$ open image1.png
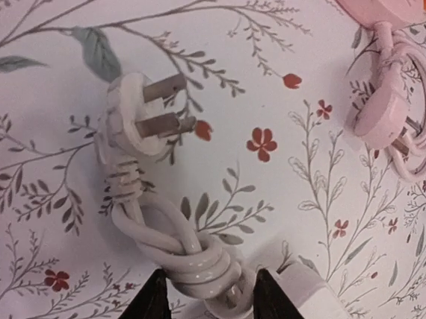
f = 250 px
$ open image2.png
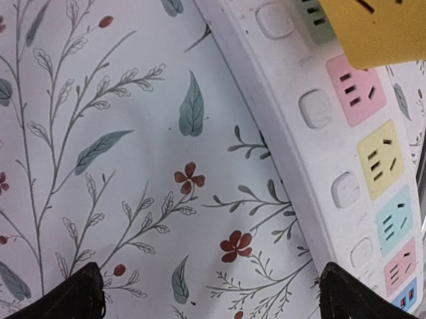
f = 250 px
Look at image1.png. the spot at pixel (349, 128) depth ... 14.2 centimetres
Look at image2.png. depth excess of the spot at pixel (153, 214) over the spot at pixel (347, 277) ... 4.3 centimetres
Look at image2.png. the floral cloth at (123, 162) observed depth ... 11.6 centimetres
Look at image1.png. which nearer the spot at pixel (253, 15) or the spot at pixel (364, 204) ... the spot at pixel (253, 15)
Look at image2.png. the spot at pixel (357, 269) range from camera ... 11.8 centimetres
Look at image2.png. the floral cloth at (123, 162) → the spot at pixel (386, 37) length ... 11.9 centimetres
